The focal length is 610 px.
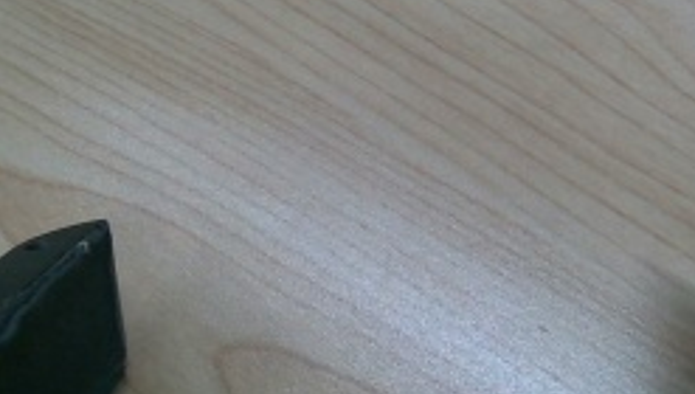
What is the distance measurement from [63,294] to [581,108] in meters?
0.095

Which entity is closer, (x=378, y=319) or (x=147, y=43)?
(x=378, y=319)

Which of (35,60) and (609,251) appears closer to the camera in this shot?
(609,251)

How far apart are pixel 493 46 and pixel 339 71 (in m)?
0.032

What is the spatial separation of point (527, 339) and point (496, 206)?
2.4cm

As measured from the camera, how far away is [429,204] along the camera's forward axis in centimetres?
10.9

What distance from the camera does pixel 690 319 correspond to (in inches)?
3.86

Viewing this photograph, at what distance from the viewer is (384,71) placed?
12.2 cm

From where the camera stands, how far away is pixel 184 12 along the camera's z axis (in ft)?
0.427

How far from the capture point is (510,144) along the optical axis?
114 mm

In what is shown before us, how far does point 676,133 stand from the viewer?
4.49 inches

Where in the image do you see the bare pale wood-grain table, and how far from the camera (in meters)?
(403, 83), 0.121 meters

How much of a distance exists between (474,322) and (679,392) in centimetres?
3.3

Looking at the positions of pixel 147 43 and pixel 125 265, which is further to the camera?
pixel 147 43

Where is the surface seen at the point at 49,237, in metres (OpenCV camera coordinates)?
(-0.038, 0.005, 0.080)

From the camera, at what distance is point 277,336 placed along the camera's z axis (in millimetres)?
99

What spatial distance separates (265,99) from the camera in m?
0.120

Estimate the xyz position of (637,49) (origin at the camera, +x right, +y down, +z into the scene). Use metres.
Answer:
(0.059, -0.030, 0.123)
